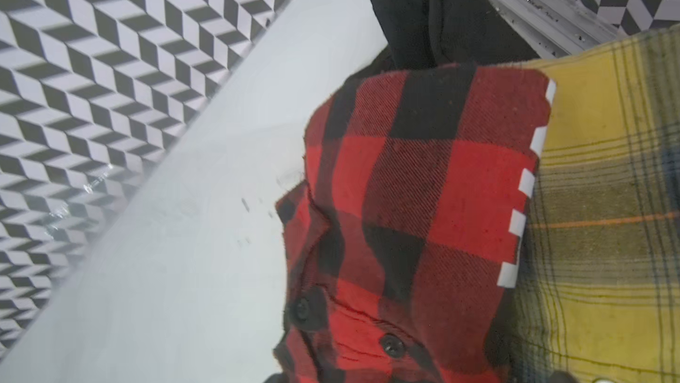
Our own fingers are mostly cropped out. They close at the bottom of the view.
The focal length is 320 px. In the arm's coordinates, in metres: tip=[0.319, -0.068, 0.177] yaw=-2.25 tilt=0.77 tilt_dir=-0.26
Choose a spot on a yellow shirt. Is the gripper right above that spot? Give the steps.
Yellow shirt: at (657, 230)
Spot straight below the gripper: (464, 313)
Gap right in the picture ≈ 0.087 m
Gap up in the picture ≈ 0.043 m
Picture right, in the arm's axes = (cos(yaw), sin(yaw)) = (cos(-2.25), sin(-2.25)) = (-0.628, -0.778)
Picture up, in the arm's axes = (-sin(yaw), cos(yaw)) = (0.778, -0.628)
Move = gap right × picture right + gap up × picture up = 0.087 × (-0.628, -0.778) + 0.043 × (0.778, -0.628) = (-0.021, -0.095) m
Target = tip + move = (0.319, -0.068) + (-0.021, -0.095) = (0.298, -0.163) m
Length of the move = √((-0.021)² + (-0.095)²) = 0.097 m
Lined up (within 0.02 m)? 0.097 ≥ 0.02, so no
